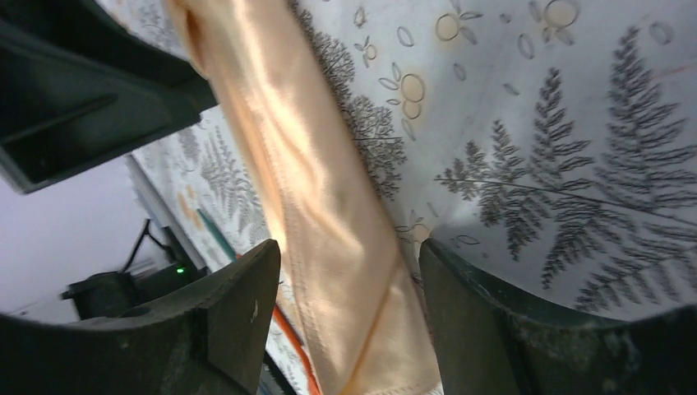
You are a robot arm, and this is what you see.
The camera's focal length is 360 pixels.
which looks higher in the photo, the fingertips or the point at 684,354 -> the fingertips
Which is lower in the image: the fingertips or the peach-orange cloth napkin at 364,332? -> the peach-orange cloth napkin at 364,332
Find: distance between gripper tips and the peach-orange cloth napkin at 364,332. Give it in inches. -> 2
